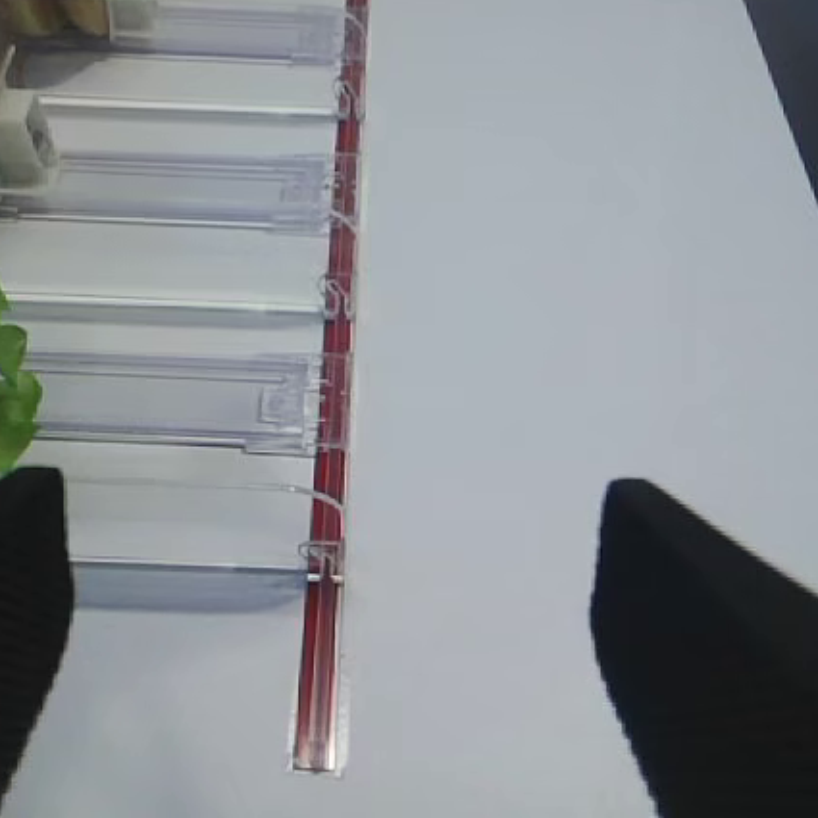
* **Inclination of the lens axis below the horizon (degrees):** 58°
